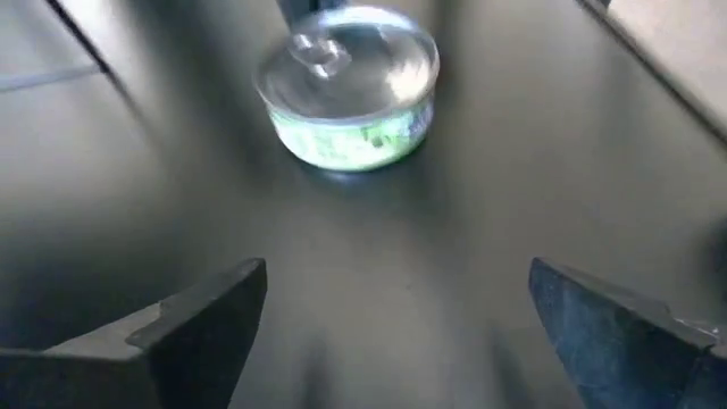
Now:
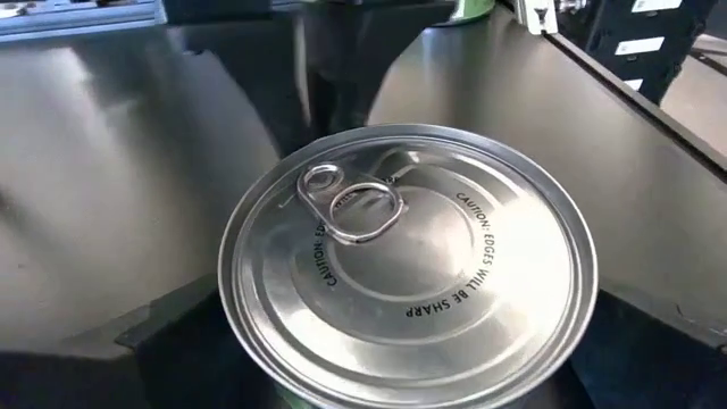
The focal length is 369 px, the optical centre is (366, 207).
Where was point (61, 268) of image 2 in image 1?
[178, 92]
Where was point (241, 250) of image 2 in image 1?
moved
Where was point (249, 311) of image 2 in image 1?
moved
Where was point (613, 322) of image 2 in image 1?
on the gripper
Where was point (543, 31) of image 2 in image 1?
out of view
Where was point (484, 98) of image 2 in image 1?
out of view
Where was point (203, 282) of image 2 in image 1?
on the gripper
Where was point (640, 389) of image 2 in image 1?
on the gripper
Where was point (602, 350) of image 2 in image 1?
on the gripper
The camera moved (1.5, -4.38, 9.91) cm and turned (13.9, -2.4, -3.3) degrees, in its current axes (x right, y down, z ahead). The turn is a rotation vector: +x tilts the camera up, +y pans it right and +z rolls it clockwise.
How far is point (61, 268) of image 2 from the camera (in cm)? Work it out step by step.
Match in image 1: (178, 92)
Lens distortion: small
Without the rotation = (178, 92) rotated by (-13.9, 2.4, 3.3) degrees = (209, 177)
Shift in x = 209 - 61 = 148 px
Pixels from centre = 209 - 366 = -157 px
Depth = (focal length · move right - pixels from centre · move ahead) / shift = (369 · 1.5 - (-157) · 9.91) / 148 = (553.5 - (-1555.87)) / 148 = 2109.37 / 148 = 14.3 cm
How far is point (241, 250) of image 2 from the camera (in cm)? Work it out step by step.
Match in image 1: it moved, so can't triangulate
Depth by eye ≈ 8.3 cm
